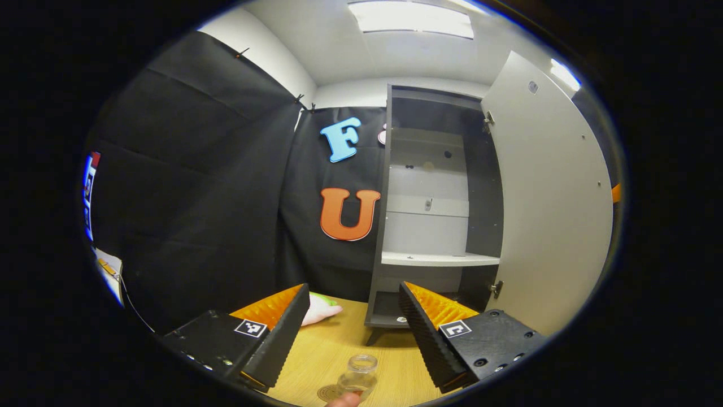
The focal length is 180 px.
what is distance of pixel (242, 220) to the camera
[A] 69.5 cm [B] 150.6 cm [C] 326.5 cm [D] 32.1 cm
A
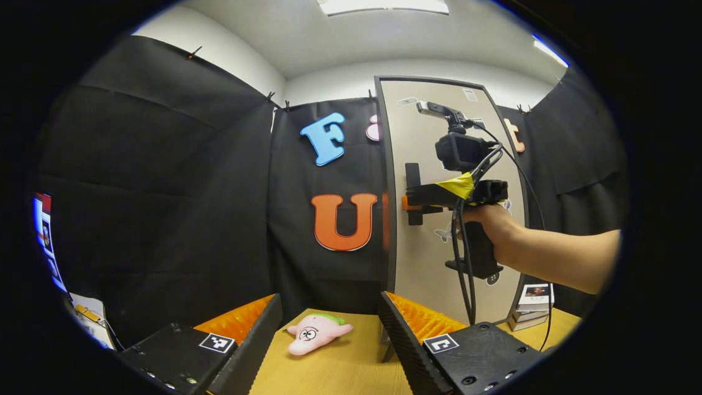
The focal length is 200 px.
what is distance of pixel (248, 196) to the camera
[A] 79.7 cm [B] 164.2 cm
A
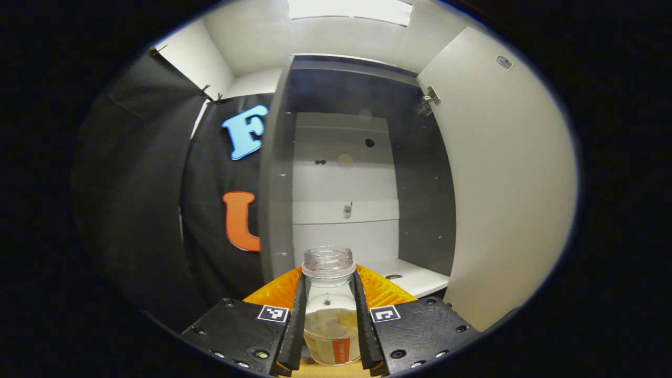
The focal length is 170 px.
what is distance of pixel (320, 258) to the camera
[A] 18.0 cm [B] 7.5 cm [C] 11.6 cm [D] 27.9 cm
C
